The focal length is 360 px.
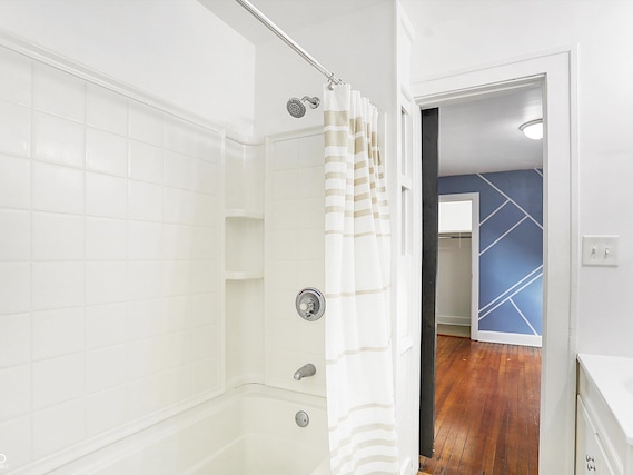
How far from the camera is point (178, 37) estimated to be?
5.16 feet

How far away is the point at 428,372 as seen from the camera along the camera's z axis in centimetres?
206

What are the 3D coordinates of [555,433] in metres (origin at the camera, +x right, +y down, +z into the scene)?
(1.08, 0.88, 1.59)

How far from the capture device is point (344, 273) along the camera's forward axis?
132 centimetres

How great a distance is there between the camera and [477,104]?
9.17 feet

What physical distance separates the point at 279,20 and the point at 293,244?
3.70ft

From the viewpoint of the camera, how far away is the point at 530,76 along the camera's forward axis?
1.66 metres

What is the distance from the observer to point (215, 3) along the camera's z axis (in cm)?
167

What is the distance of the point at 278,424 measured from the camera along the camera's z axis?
69.2 inches

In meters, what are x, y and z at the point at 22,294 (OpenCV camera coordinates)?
(-0.84, 0.16, 1.07)

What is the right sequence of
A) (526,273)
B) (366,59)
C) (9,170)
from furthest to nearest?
1. (526,273)
2. (366,59)
3. (9,170)

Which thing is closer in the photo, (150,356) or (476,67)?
(150,356)

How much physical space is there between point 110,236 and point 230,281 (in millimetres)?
689

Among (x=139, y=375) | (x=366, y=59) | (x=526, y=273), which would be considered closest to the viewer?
(x=139, y=375)

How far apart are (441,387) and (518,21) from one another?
9.64ft

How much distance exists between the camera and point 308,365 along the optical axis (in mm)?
1699

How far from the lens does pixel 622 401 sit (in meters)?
1.06

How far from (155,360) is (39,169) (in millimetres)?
786

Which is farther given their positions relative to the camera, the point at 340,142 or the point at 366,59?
the point at 366,59

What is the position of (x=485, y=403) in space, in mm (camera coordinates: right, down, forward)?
(1432, 1402, 2999)

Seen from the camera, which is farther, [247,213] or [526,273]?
[526,273]

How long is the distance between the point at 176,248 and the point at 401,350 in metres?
1.14

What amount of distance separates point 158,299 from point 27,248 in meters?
0.49
